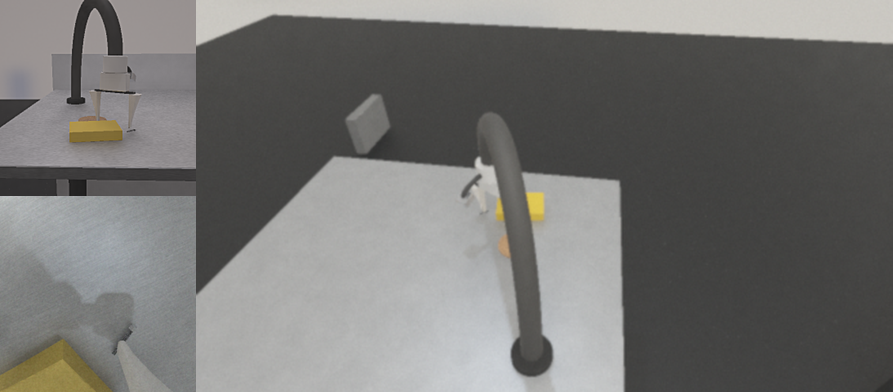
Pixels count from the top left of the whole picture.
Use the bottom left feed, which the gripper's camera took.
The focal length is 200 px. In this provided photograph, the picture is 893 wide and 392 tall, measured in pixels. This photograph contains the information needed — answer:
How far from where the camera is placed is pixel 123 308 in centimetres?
15.7

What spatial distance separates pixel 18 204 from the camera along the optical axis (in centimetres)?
11.7

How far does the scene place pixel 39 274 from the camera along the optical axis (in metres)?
0.137

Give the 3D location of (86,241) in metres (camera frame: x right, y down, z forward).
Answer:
(-0.008, -0.037, 0.134)

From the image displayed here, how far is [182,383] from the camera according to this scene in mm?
207

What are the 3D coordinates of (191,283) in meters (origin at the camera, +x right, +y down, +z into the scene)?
(0.081, -0.010, 0.158)

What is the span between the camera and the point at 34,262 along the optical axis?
13.4 cm

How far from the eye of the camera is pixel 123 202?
12.7 centimetres

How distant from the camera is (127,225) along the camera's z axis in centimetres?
13.4

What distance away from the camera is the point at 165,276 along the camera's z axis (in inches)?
6.00
